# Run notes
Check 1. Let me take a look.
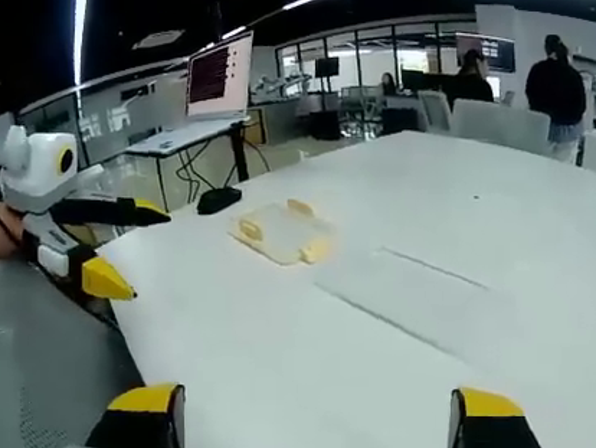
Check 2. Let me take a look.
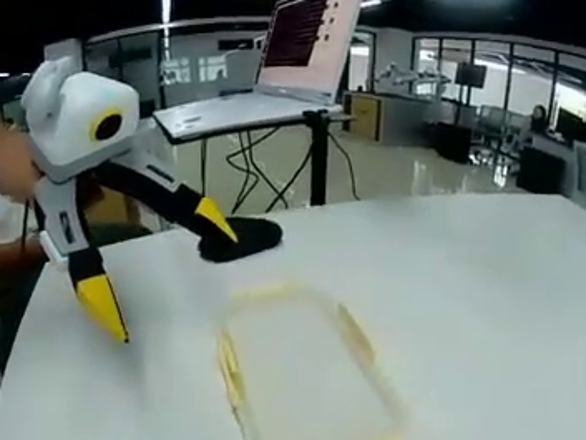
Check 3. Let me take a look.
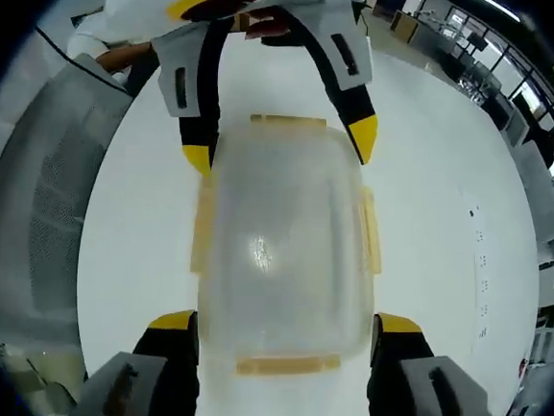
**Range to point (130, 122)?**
24.5 centimeters

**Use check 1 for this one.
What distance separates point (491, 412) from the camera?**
6.5 centimeters

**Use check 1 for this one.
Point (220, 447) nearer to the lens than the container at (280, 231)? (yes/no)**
yes

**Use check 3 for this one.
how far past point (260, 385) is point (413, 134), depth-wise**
12.8 centimeters

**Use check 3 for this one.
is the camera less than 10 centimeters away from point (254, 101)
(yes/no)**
no

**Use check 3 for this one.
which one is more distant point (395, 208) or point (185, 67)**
point (395, 208)

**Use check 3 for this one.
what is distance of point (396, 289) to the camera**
17.6 centimeters

